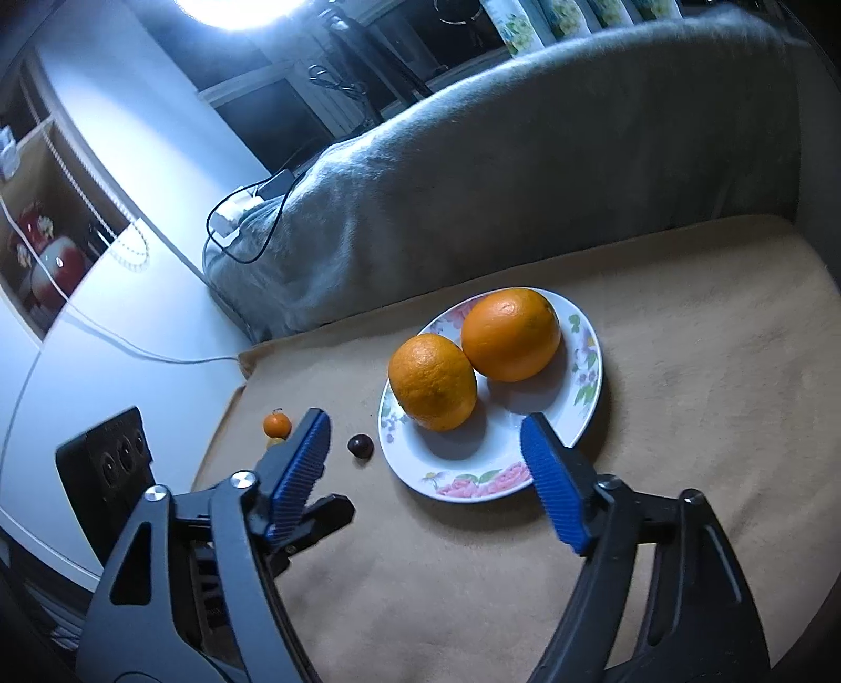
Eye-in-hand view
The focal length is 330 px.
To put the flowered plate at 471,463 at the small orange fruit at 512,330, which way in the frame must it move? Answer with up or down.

Up

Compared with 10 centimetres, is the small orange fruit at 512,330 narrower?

Yes

